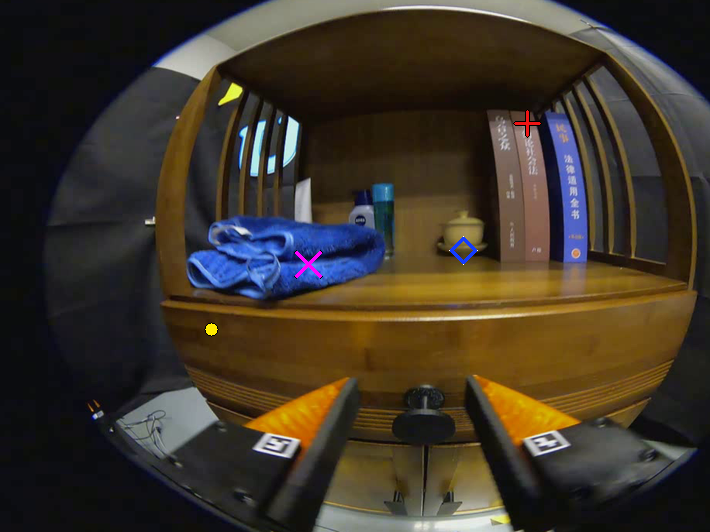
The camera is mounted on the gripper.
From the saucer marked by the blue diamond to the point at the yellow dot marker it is 14.0 inches.
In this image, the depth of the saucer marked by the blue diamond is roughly 14.5 inches.
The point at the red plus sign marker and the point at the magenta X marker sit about 14.4 inches from each other.
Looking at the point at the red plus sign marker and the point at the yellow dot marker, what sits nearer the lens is the point at the yellow dot marker.
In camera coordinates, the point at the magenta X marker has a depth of 8.4 inches.
